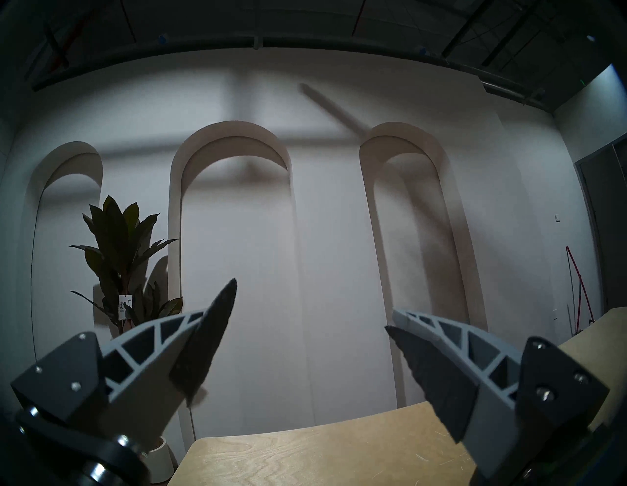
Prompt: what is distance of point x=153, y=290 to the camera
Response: 1.27 metres

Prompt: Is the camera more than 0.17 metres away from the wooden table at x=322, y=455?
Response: yes

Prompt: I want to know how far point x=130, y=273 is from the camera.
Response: 1.17 metres

